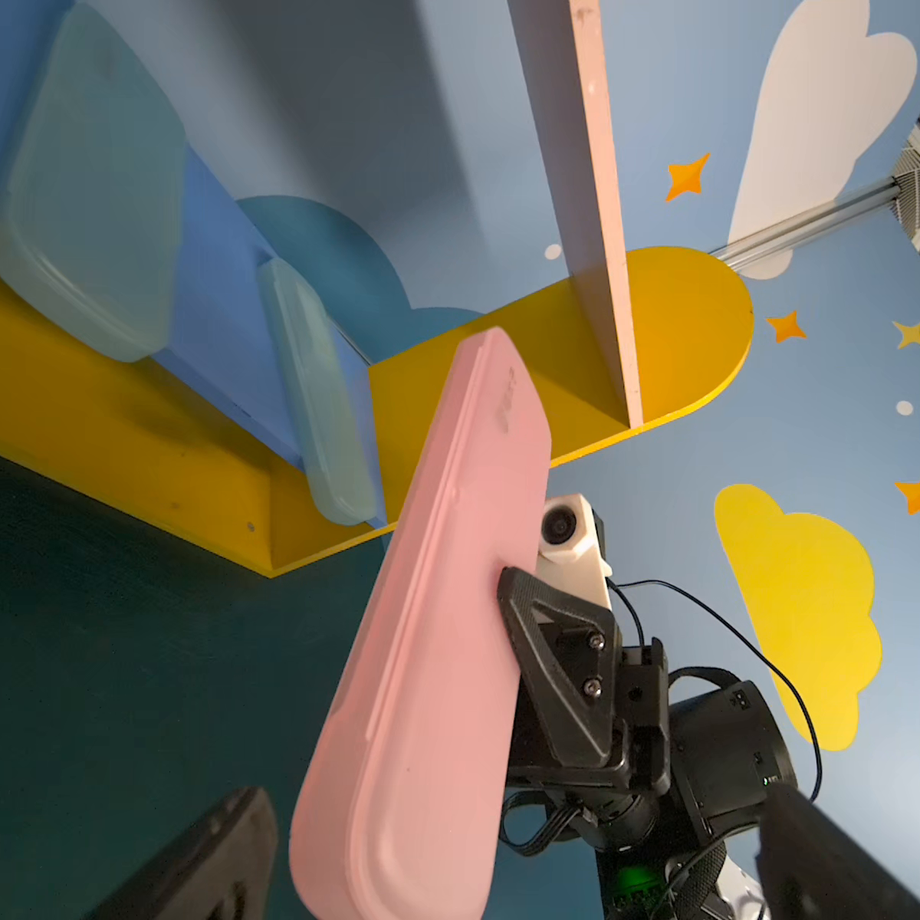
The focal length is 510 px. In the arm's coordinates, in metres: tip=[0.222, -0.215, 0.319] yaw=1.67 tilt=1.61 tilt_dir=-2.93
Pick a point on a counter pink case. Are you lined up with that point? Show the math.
Counter pink case: at (396, 816)
Going straight down, the gripper lands: left of the image
Gap right in the image ~ 0.019 m
Gap up in the image ~ 0.023 m
Image right, in the arm's axes = (cos(yaw), sin(yaw)) = (cos(1.67), sin(1.67)) = (-0.099, 0.995)
Image up, in the arm's axes = (-sin(yaw), cos(yaw)) = (-0.995, -0.099)
Move = gap right * image right + gap up * image up = 0.019 * (-0.099, 0.995) + 0.023 * (-0.995, -0.099) = (-0.025, 0.017) m
New position = tip + move = (0.222, -0.215) + (-0.025, 0.017) = (0.197, -0.198) m
Distance to move = sqrt((-0.025)**2 + 0.017**2) = 0.030 m
Lined up (within 0.02 m)? 0.030 >= 0.02, so no
